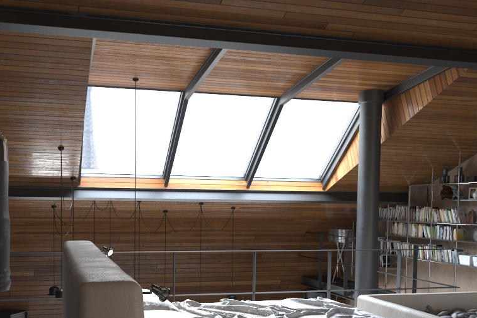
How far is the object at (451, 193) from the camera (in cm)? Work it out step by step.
Opposite edges: (440, 195), (463, 195)
True size ≈ 34.3 cm
Size in the image = 463 − 440 = 23 px
Focal length ≈ 560 px
Distance = focal length × true size / size in the image = 560 × 34.3 / 23 = 835.1 cm
